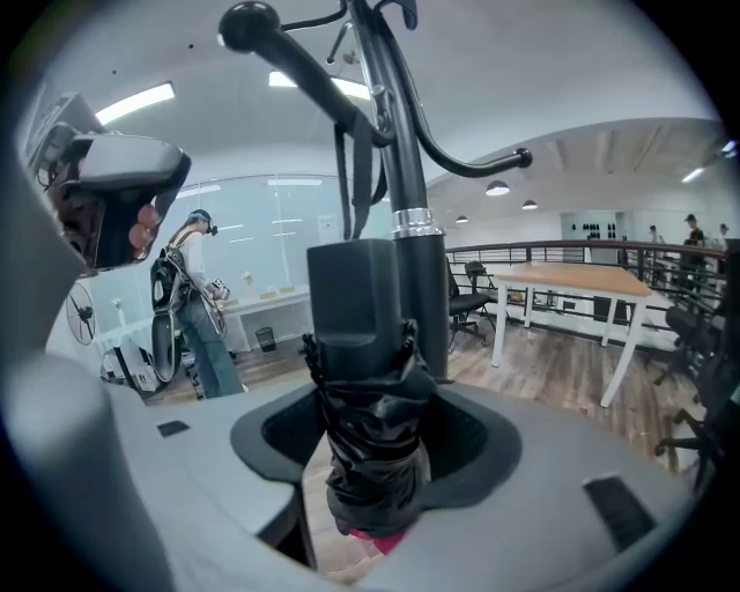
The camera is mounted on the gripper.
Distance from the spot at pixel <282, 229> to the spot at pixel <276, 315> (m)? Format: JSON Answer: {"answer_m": 1.20}
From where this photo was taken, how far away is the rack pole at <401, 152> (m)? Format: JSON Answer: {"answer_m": 0.11}
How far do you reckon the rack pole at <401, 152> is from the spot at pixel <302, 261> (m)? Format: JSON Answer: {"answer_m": 2.53}
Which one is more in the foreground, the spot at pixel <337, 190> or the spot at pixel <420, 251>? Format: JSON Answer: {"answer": "spot at pixel <420, 251>"}
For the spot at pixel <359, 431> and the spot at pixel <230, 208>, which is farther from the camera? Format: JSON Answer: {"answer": "spot at pixel <230, 208>"}
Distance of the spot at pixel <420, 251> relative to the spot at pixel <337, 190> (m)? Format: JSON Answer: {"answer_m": 2.95}
